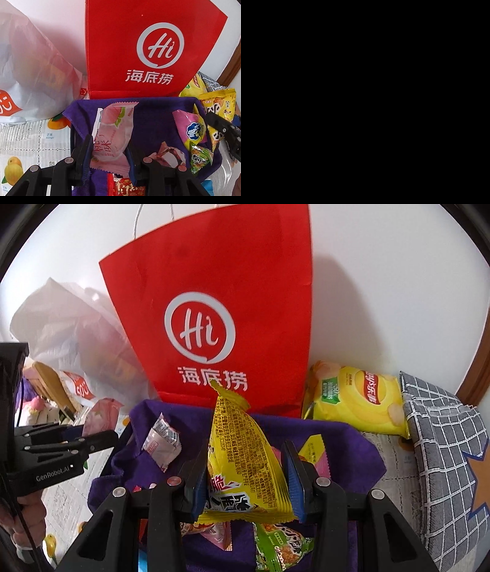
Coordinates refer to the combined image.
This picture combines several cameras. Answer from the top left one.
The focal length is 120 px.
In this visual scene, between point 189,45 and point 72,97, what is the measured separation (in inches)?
9.47

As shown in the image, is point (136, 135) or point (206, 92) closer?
point (136, 135)

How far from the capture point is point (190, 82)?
0.312 meters

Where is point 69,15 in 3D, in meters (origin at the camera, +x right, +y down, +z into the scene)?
(-0.097, -0.176, 0.183)

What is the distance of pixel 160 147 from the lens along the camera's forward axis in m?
0.217

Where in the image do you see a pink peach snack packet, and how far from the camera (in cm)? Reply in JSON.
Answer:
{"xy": [115, 134], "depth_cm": 9.3}

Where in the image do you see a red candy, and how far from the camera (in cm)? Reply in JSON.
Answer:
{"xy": [125, 188], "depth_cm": 13.7}

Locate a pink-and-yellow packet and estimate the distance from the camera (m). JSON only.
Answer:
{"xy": [191, 128], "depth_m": 0.199}

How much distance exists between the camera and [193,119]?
201 mm

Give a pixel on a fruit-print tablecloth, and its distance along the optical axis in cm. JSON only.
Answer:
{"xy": [21, 143], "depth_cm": 16.2}

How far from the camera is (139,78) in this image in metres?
0.210

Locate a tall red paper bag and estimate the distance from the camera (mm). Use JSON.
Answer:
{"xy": [138, 38], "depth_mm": 146}

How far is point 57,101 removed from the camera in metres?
0.185

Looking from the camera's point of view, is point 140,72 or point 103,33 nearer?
point 103,33

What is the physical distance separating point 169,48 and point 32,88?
0.211 meters

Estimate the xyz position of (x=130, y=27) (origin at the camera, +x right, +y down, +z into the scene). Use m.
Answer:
(0.015, -0.091, 0.131)

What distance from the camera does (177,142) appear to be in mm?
230

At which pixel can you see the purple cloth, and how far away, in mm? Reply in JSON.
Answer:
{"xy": [151, 113], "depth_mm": 264}

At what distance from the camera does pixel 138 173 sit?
64 mm

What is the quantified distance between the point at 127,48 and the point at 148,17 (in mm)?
55

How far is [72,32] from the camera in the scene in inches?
8.48

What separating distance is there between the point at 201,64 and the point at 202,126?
12.6cm

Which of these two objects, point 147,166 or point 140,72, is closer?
point 147,166
